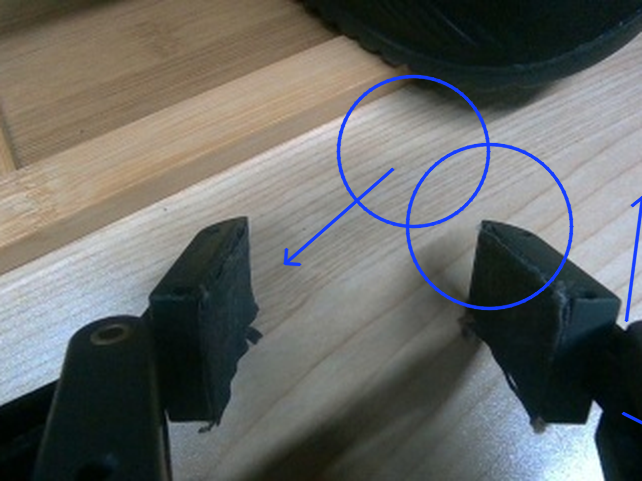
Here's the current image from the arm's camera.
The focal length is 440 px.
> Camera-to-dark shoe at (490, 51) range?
10.6 centimeters
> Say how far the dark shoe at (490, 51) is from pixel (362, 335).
7.6 centimeters
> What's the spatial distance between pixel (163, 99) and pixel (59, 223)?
4.7 centimeters
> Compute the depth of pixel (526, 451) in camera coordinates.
9.3 centimeters
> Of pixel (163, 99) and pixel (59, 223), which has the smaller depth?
Pixel (59, 223)
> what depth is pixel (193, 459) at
9.2 centimeters
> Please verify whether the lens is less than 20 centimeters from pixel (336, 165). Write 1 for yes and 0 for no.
1
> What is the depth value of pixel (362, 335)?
10.4 centimeters
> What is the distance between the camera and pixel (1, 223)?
10.5 centimeters
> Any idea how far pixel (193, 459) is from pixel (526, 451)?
7.2 centimeters
